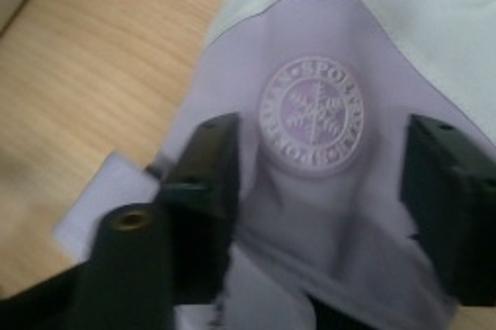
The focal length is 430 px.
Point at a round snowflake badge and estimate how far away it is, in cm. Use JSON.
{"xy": [311, 108], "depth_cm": 9.2}
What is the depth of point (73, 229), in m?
0.090
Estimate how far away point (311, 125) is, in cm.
9.1
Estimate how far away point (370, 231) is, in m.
0.096
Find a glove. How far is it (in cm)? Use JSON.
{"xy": [403, 8], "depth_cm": 11.2}
